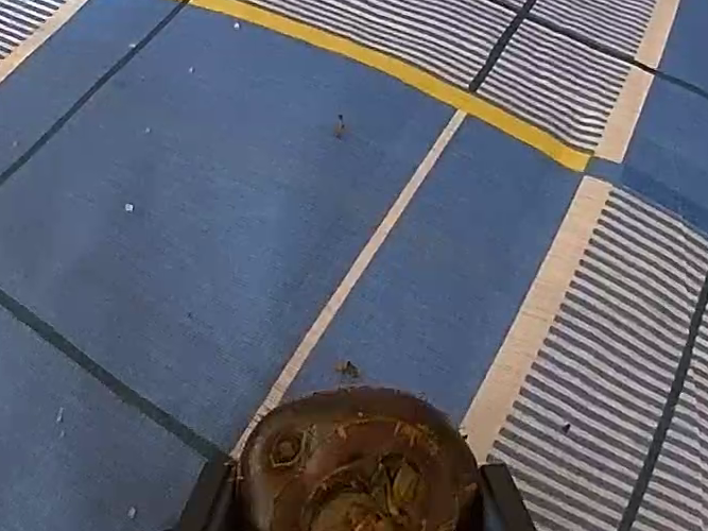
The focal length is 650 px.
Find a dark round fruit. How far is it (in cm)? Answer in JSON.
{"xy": [358, 487], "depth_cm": 10.3}
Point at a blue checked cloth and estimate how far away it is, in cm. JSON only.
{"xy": [182, 100], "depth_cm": 16.8}
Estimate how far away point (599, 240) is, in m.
0.150
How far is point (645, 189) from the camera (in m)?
0.156
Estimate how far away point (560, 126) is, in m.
0.165
